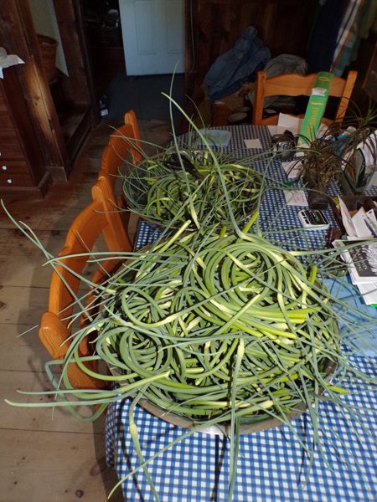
- Check which of the wooden chair at (71,284) and the blue denim jacket is farther from the camera.
a: the wooden chair
b: the blue denim jacket
- b
